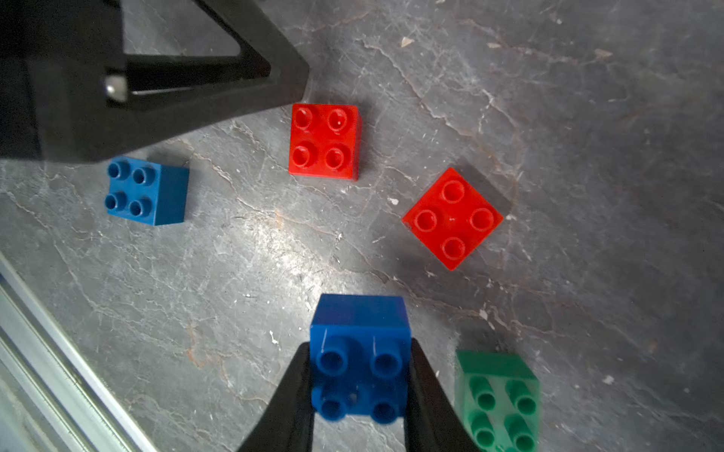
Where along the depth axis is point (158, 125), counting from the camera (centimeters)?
That's 7.7 cm.

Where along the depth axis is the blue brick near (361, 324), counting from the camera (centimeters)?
About 8.1 cm.

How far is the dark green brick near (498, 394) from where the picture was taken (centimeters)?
Depth: 11.4 cm.

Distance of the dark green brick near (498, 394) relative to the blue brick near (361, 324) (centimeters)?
I get 8.2 cm.

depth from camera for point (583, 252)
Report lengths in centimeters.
That's 12.2 cm.

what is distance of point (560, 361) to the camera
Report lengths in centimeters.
It's about 12.7 cm away.

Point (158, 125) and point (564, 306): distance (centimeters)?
Approximately 18.3 cm.

